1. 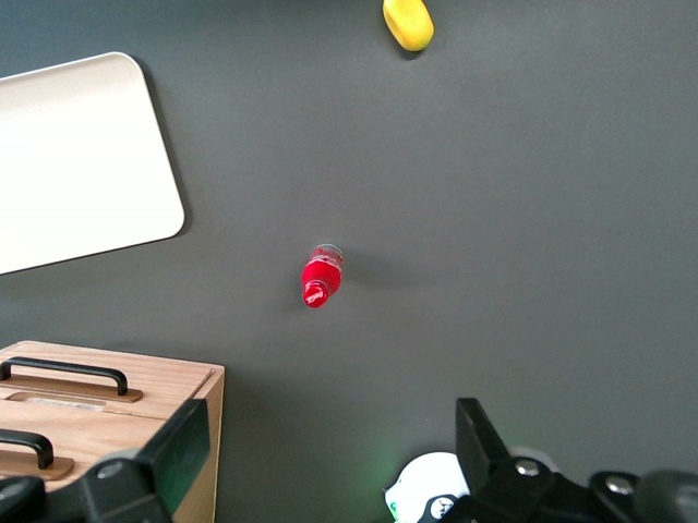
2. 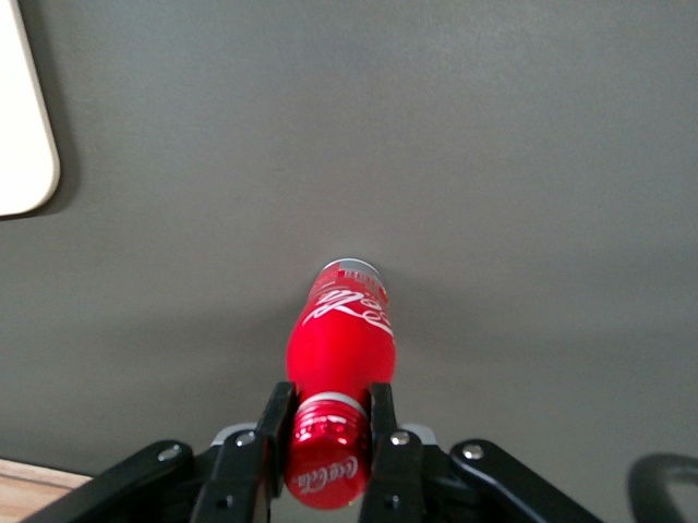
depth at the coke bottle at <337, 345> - 16.5 cm.
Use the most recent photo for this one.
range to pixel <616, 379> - 31.7 cm.
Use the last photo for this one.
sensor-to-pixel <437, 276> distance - 30.4 cm.
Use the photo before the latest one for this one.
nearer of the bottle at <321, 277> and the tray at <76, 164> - The bottle.
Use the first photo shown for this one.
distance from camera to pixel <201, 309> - 66.3 cm.
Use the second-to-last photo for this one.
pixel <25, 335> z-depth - 67.1 cm.
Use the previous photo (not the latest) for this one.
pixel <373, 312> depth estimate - 66.5 cm.
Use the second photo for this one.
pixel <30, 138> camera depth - 28.3 cm.
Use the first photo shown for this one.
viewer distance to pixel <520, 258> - 64.7 cm.
